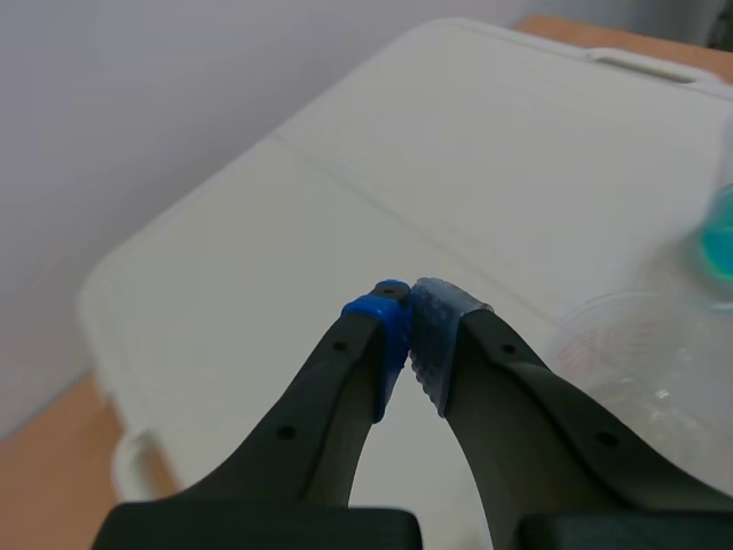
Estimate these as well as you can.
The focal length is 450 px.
Operator: Camera-to-surface at x=227, y=124 range?
Robot: 61.1cm
Operator: dist the surface at x=564, y=166 to the surface at x=520, y=332?
Robot: 16.0cm
Operator: Depth check: which is nearer the camera, the surface at x=564, y=166 or the surface at x=520, y=332?
Robot: The surface at x=520, y=332
Operator: Which is closer: the surface at x=475, y=529, the surface at x=523, y=91?
Robot: The surface at x=475, y=529
